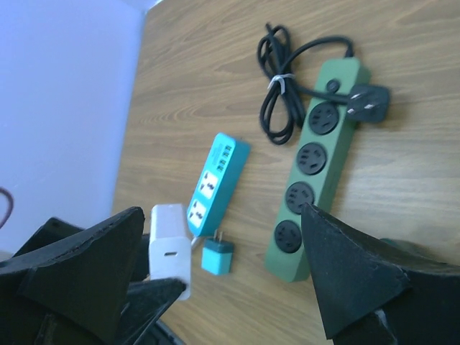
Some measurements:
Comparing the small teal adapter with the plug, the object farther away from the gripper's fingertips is the small teal adapter.
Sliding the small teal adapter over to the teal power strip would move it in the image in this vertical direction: up.
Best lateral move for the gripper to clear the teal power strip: right.
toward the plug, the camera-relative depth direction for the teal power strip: closer
